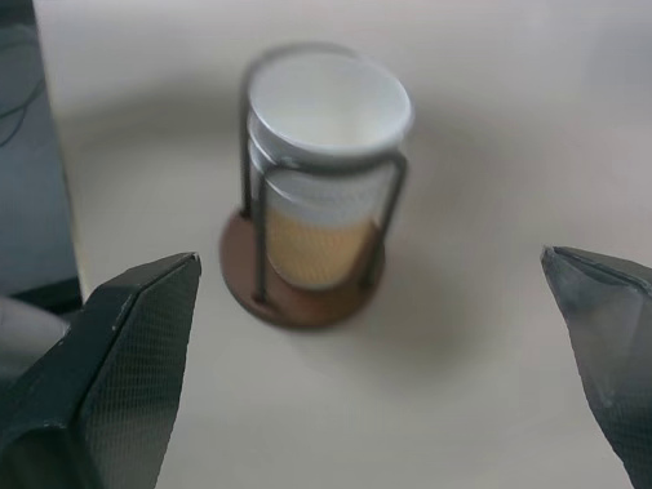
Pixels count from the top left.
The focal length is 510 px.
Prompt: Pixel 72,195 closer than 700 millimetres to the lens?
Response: yes

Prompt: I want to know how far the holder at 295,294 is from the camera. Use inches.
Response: 11.6 inches

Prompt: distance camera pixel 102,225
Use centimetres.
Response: 32.4 centimetres

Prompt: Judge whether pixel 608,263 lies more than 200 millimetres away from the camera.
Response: no

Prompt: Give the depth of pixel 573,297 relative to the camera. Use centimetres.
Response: 9.0 centimetres

